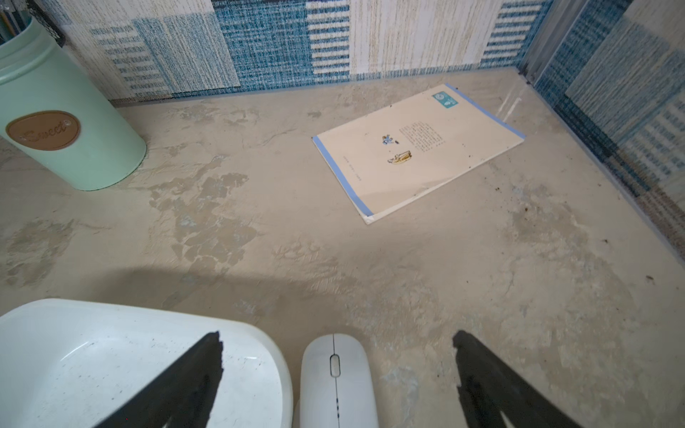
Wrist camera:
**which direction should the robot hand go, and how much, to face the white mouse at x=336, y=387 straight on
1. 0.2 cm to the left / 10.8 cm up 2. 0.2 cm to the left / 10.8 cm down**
2

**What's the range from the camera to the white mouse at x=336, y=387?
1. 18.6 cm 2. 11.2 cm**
1

